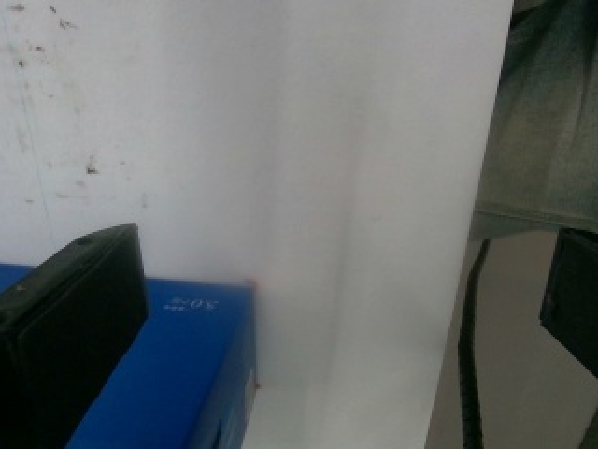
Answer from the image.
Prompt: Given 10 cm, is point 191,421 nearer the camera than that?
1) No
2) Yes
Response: 1)

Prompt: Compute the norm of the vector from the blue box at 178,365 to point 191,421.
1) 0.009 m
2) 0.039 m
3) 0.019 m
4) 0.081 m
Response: 2)

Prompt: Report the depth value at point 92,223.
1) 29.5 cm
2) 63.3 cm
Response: 1)

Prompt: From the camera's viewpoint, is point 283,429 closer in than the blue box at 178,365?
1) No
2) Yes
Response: 1)

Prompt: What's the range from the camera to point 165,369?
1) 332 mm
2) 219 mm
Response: 2)

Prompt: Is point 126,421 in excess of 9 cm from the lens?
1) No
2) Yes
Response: 2)

